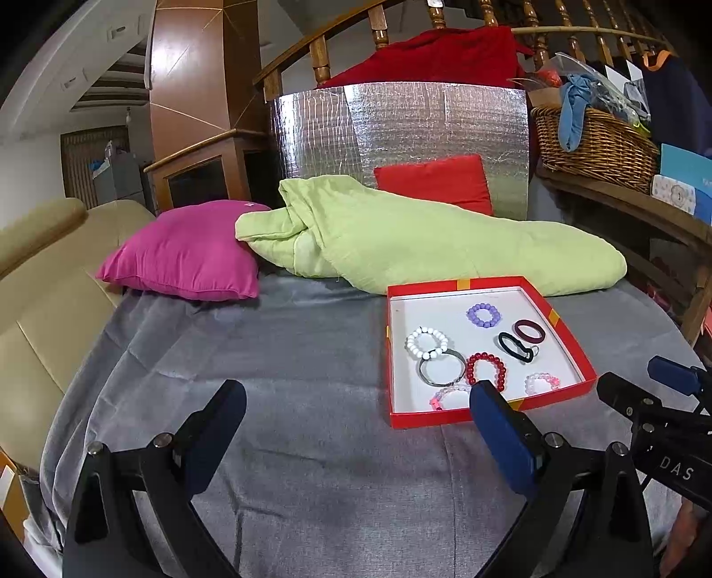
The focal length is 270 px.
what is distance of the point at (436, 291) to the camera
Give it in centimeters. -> around 47.5 centimetres
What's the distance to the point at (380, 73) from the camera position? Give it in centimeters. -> around 73.2 centimetres
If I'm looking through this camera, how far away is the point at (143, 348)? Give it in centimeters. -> around 41.0 centimetres
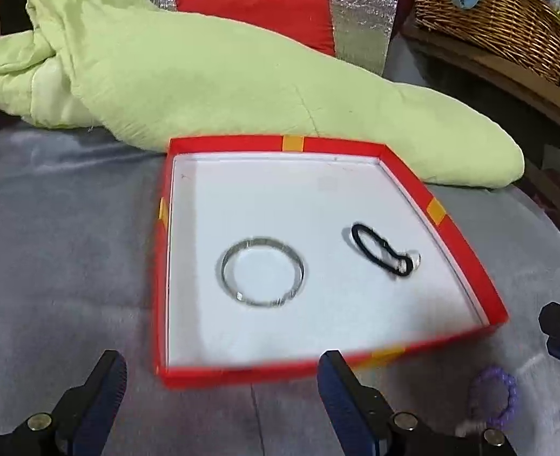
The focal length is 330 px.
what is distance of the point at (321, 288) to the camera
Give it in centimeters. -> around 24.4 centimetres
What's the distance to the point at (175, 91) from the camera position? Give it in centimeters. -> around 32.1 centimetres
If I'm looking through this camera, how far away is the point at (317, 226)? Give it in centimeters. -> around 29.8 centimetres
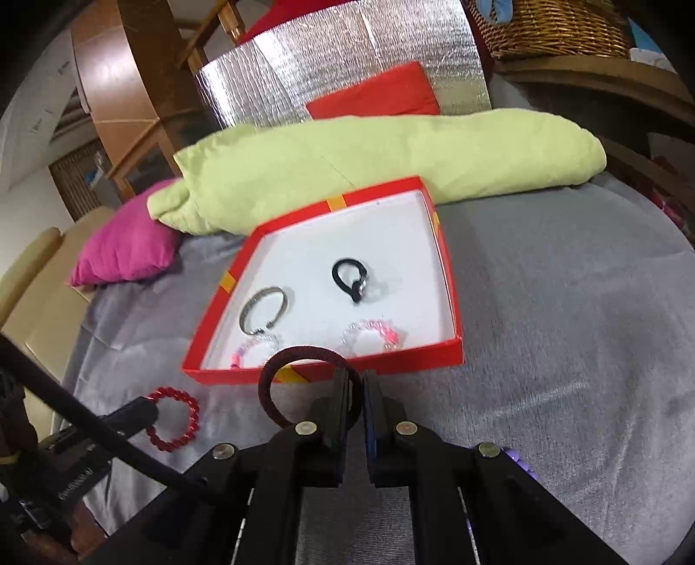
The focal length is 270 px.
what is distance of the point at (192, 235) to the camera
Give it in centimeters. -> around 51.4 centimetres
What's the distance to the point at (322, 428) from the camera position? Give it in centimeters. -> around 7.6 centimetres
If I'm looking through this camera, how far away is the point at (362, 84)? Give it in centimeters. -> around 63.9 centimetres
